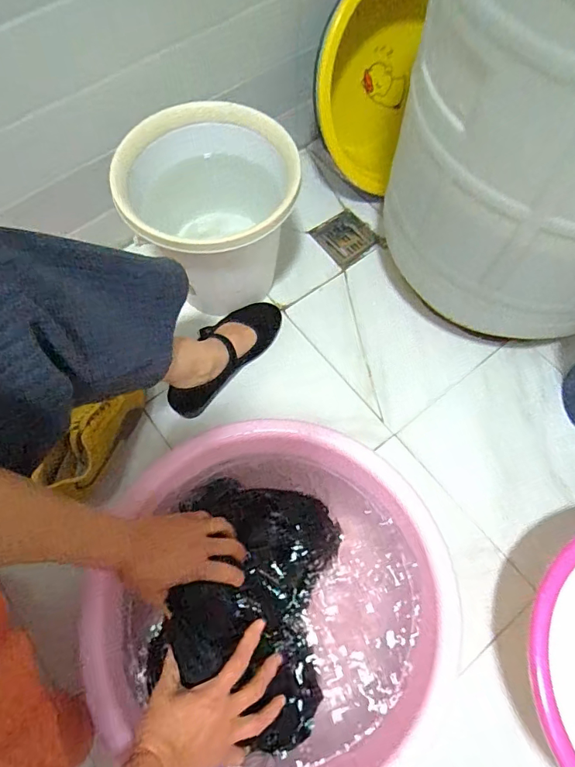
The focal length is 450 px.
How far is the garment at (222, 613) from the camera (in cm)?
53.7
